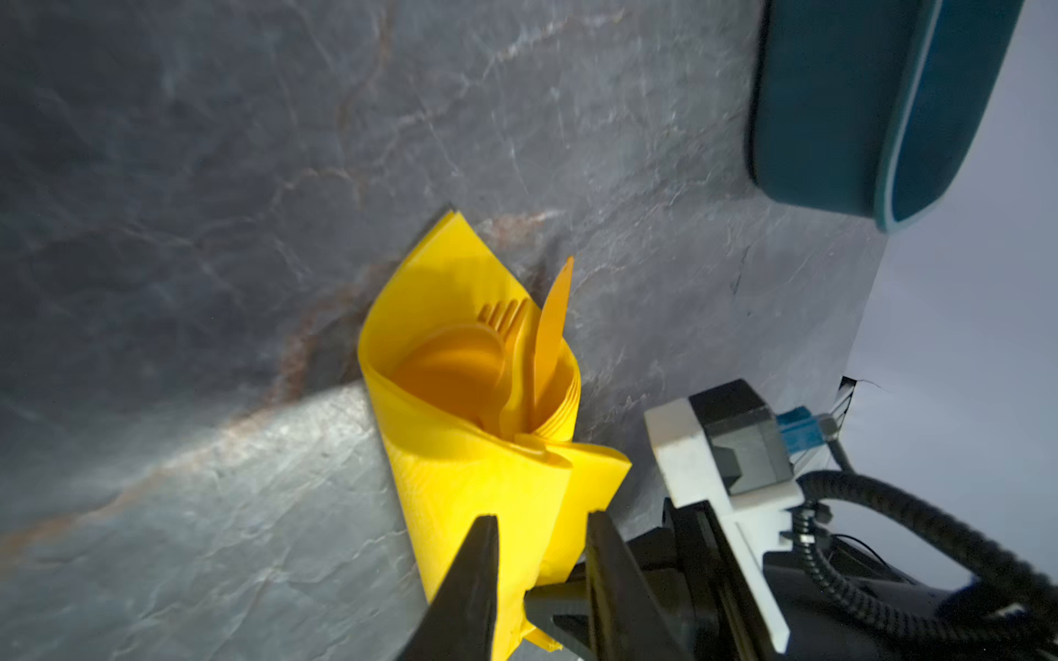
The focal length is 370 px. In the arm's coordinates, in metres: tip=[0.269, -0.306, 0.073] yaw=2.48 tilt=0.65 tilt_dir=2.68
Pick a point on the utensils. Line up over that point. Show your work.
Utensils: pixel (516, 354)
Spot straight below the gripper: (479, 476)
Offset right in the image ≈ 0.031 m
Offset up in the image ≈ 0.023 m
Image right, in the arm's axes = (cos(yaw), sin(yaw)) = (cos(2.48), sin(2.48)) = (-0.789, 0.614)
Image up, in the arm's axes = (-sin(yaw), cos(yaw)) = (-0.614, -0.789)
Move = offset right × image right + offset up × image up = 0.031 × (-0.789, 0.614) + 0.023 × (-0.614, -0.789) = (-0.039, 0.001) m
New position = tip + move = (0.269, -0.306) + (-0.039, 0.001) = (0.230, -0.305) m
Distance to move = √((-0.039)² + 0.001²) = 0.039 m
Lined up before moving (within 0.02 m)? 0.039 ≥ 0.02, so no
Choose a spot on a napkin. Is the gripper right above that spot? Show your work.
Napkin: pixel (475, 492)
Spot straight below the gripper: (479, 476)
Offset right in the image ≈ 0.000 m
Offset up in the image ≈ -0.006 m
Image right, in the arm's axes = (cos(yaw), sin(yaw)) = (cos(2.48), sin(2.48)) = (-0.789, 0.614)
Image up, in the arm's axes = (-sin(yaw), cos(yaw)) = (-0.614, -0.789)
Move = offset right × image right + offset up × image up = 0.000 × (-0.789, 0.614) + (-0.006) × (-0.614, -0.789) = (0.004, 0.005) m
New position = tip + move = (0.269, -0.306) + (0.004, 0.005) = (0.273, -0.301) m
Distance to move = √(0.004² + 0.005²) = 0.006 m
Lined up (within 0.02 m)? 0.006 < 0.02, so yes
